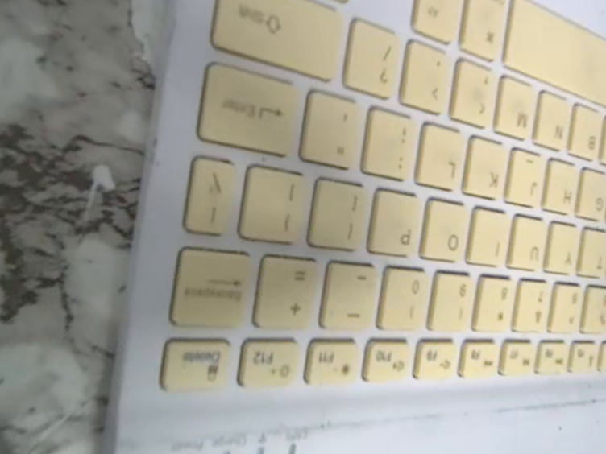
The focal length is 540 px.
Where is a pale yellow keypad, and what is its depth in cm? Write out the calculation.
Location: (212, 175)
Edges: (205, 233), (215, 159)
Span in pixels = sqrt((215 - 205)**2 + (233 - 159)**2) = 75 px
Real span ~ 1.4 cm
Distance from the camera = focal length * real span / span in pixels = 540 * 1.4 / 75 = 10.1 cm
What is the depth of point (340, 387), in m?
0.124
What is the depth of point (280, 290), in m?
0.114
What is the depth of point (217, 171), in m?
0.106
